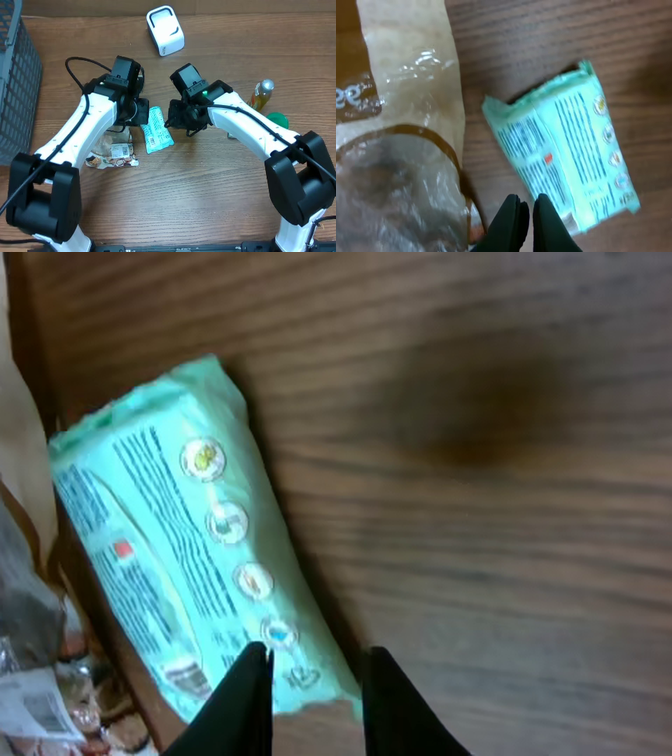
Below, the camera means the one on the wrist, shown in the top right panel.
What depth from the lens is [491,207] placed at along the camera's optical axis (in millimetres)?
174

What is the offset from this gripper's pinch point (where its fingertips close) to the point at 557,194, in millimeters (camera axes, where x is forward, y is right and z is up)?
(51, 28, -11)

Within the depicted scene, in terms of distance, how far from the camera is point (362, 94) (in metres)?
0.123

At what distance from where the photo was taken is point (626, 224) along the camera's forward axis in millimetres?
187

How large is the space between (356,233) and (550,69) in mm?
153

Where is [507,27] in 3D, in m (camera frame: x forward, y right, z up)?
(0.147, 0.002, 0.064)

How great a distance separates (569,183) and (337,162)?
5.30 inches

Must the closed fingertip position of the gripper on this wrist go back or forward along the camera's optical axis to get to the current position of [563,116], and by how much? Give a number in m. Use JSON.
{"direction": "forward", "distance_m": 0.038}

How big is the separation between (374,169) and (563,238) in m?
0.115

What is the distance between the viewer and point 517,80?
0.155 m

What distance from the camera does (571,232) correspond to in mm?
165

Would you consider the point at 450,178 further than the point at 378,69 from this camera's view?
Yes

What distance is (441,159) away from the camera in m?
0.141

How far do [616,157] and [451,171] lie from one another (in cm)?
10.7

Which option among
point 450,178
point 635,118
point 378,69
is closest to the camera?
point 378,69

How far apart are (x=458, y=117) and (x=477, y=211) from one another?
0.223 ft

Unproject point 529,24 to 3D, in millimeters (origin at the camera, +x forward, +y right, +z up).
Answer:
(148, 17, 66)

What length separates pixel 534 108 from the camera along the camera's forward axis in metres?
0.129

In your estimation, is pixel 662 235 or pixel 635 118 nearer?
pixel 635 118

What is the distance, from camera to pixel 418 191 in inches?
5.56

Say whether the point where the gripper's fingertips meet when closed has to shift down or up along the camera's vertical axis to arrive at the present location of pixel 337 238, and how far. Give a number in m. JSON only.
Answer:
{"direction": "down", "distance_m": 0.028}

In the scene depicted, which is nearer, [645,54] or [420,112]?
[420,112]

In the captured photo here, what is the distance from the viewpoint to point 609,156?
0.468 ft

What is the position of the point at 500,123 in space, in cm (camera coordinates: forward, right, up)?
(13.3, -0.2, 0.1)

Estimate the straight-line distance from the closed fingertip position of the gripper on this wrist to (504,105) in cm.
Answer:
6.0

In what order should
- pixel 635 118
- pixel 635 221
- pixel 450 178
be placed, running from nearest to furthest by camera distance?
pixel 450 178 < pixel 635 118 < pixel 635 221

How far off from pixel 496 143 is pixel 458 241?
0.231ft
